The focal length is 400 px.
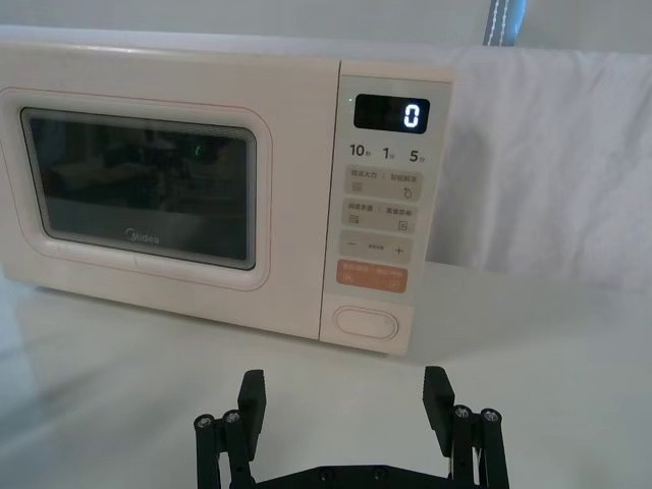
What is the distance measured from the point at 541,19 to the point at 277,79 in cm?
65.4

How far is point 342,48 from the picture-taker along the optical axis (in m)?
0.61

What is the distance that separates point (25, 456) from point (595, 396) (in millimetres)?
445

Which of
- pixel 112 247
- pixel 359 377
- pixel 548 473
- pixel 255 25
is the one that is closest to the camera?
pixel 548 473

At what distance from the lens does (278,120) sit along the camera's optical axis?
307 millimetres

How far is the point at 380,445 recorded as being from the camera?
0.29 m

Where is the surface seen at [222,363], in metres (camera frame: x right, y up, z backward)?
(-0.091, -0.103, -0.354)

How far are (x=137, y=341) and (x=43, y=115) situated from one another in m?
0.22

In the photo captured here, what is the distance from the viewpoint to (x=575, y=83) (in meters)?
0.56

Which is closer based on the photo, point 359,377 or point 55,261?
point 359,377

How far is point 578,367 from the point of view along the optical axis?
38.8cm

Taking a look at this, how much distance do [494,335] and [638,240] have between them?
0.36 m

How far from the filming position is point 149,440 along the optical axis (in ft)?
0.91

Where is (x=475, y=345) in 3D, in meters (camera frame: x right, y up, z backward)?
(0.153, -0.101, -0.408)

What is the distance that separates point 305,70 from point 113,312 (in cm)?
30.7

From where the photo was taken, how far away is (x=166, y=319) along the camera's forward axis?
0.41 metres

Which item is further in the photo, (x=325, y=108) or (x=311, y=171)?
(x=311, y=171)

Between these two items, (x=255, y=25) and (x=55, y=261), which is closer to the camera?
(x=55, y=261)

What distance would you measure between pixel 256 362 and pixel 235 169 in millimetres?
169

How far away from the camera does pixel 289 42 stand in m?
0.62

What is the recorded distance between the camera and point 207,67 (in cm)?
30.1

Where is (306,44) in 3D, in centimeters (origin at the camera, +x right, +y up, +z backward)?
(-2.9, 31.2, -61.4)

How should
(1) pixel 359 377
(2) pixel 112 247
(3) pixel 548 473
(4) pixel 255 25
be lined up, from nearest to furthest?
(3) pixel 548 473
(1) pixel 359 377
(2) pixel 112 247
(4) pixel 255 25
